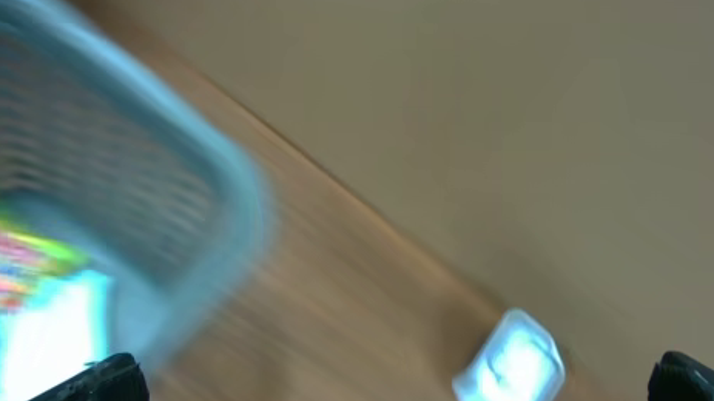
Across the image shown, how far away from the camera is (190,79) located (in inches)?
30.09

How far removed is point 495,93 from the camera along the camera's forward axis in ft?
1.704

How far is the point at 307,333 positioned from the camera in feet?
2.074

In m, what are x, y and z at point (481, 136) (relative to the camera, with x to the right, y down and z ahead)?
(0.144, -0.074, 0.566)

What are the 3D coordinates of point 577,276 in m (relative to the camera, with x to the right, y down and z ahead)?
(0.289, 0.100, 0.631)

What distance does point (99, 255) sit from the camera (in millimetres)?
548

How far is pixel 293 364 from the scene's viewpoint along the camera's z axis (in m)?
0.608

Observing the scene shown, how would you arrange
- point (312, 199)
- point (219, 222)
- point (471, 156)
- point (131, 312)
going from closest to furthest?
1. point (219, 222)
2. point (131, 312)
3. point (471, 156)
4. point (312, 199)

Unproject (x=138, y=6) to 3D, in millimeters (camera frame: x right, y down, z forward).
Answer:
(-306, -272, 733)

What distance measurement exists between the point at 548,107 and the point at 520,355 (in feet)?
1.067

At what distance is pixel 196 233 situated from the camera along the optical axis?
17.65 inches

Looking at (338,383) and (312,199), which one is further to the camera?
(312,199)

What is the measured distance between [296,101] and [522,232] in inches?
13.64

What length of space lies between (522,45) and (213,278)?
347mm

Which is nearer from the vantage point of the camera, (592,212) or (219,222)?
(219,222)

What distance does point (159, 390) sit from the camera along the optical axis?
548mm

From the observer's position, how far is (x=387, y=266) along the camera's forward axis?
72.1 cm

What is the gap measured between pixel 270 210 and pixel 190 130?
1.055 feet

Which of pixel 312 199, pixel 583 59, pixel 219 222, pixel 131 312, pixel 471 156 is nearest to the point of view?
pixel 219 222

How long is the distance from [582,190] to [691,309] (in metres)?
0.210

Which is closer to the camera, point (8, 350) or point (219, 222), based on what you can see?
point (219, 222)

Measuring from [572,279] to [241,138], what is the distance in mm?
503

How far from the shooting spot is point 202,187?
1.345 feet
